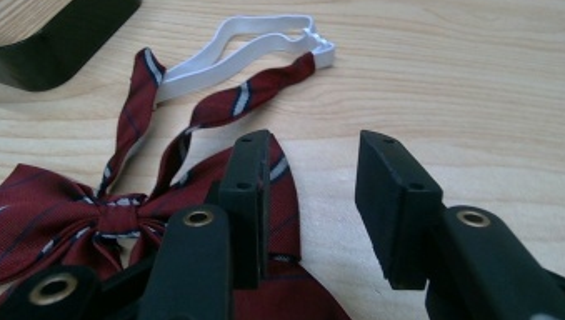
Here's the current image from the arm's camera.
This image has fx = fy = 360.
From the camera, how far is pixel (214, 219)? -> 0.070 metres.
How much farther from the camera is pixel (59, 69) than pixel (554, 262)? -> 0.056 metres.
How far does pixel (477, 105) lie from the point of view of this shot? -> 0.168 metres.
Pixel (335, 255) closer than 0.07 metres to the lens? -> No.
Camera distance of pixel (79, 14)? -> 0.184 metres.
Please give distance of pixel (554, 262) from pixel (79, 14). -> 0.238 metres.
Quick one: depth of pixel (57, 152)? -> 0.168 metres.
